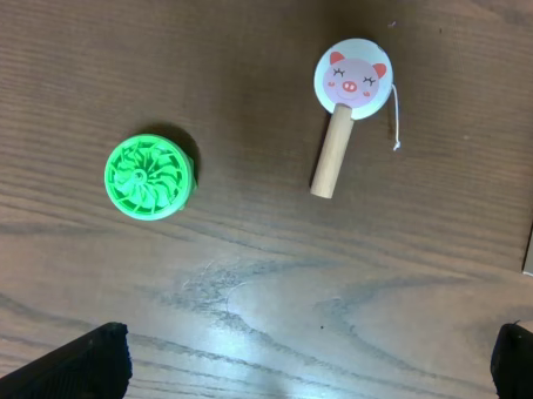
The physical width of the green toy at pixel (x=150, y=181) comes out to 2.1 inches.
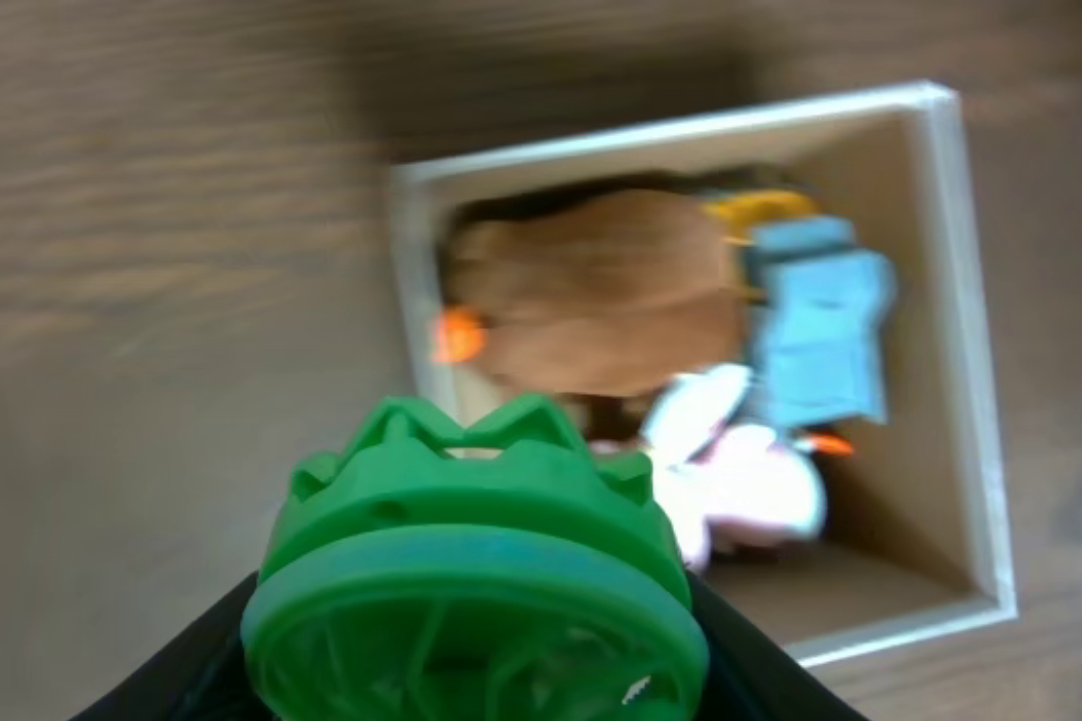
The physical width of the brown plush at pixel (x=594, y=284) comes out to 3.7 inches.
